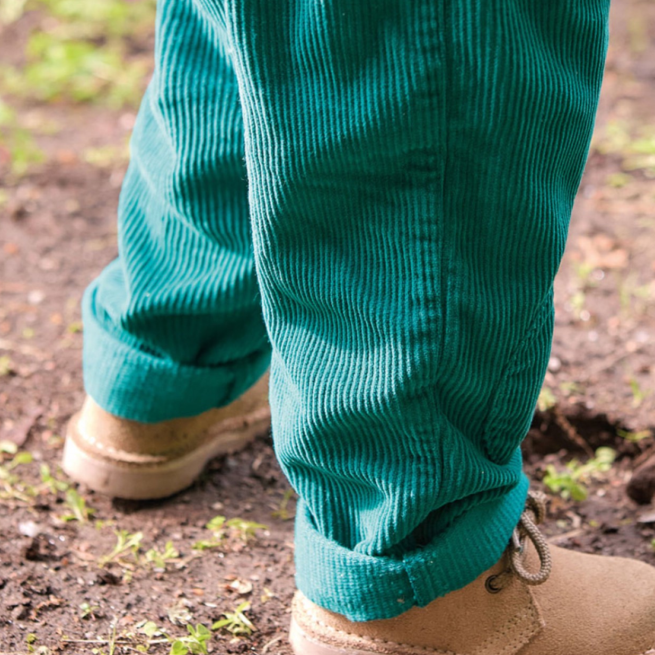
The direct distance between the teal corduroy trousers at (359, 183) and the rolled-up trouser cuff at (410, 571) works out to 177 millimetres.
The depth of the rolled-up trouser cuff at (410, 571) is 746 millimetres.
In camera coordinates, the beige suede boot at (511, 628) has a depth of 784 millimetres.
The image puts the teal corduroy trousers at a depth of 681 millimetres.
